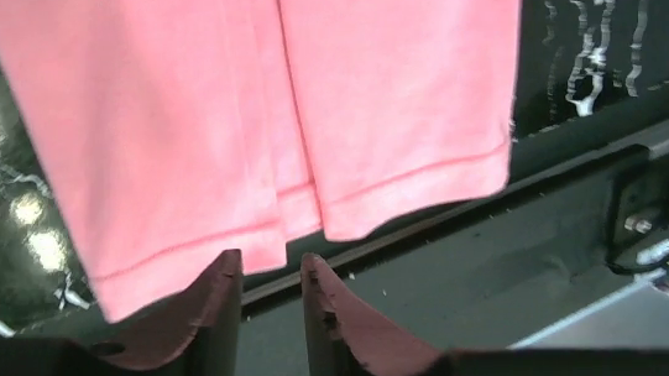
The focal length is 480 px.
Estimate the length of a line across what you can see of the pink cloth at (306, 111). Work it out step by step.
Physical span: about 22.8 cm
Edges: (21, 111), (510, 111)
Apparent span = 510 - 21 = 489 px
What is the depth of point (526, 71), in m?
0.255
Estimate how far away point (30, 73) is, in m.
0.172
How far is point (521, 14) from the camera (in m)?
0.240
